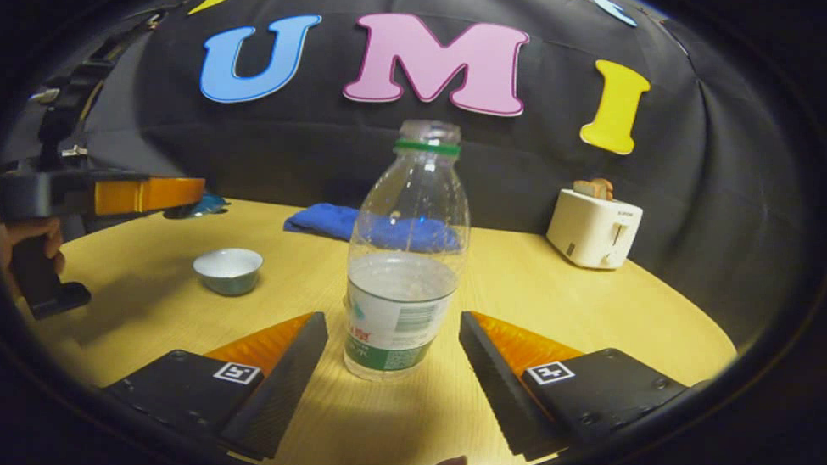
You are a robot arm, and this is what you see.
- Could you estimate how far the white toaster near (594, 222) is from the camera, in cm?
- 41.6 cm
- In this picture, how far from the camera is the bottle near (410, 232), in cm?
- 12.7 cm
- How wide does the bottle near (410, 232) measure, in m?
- 0.064 m
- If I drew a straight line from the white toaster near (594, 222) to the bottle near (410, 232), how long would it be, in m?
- 0.513 m
